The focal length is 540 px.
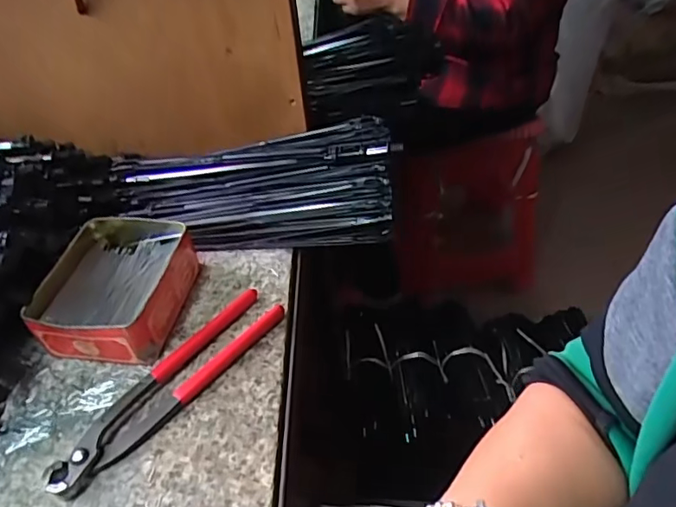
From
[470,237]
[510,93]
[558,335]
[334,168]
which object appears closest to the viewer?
[334,168]

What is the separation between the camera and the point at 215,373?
40.7 centimetres

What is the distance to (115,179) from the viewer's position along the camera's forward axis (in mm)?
582

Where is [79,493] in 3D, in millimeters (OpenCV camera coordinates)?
(-169, 157, 354)

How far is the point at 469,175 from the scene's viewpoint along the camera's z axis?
4.048 ft

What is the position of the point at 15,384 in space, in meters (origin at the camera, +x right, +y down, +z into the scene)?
(-0.250, 0.101, 0.419)

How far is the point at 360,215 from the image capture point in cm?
49.1

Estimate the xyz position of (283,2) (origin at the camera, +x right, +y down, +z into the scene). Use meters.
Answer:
(-0.053, -0.244, 0.527)

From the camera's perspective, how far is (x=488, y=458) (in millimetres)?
294

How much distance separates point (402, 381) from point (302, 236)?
617 mm

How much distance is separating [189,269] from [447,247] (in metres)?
1.048

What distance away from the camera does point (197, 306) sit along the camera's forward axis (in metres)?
0.461

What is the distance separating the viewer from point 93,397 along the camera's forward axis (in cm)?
40.4

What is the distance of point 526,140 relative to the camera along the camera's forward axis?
3.965 feet

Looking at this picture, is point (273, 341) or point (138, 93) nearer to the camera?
point (273, 341)

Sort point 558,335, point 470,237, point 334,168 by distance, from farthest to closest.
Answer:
1. point 470,237
2. point 558,335
3. point 334,168

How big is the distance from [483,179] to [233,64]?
83.3 cm

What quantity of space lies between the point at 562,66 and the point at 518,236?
0.504 m

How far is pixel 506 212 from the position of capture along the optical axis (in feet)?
4.591

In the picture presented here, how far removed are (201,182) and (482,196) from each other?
2.977 feet

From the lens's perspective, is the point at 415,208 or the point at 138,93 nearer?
the point at 138,93

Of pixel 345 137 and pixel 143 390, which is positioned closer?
pixel 143 390

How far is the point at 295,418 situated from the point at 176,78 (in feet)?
2.115
